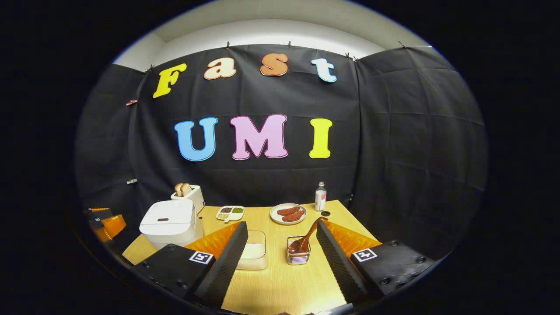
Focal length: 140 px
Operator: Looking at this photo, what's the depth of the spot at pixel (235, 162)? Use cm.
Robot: About 86.9 cm.
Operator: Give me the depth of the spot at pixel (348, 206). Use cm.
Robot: About 110.4 cm.
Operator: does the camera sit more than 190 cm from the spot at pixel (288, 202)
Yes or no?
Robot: No.
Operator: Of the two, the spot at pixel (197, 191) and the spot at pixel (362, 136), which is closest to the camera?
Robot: The spot at pixel (197, 191).
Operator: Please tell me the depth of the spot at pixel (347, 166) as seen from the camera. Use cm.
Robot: About 101.2 cm.
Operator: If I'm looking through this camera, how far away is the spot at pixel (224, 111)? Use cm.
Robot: About 78.8 cm.
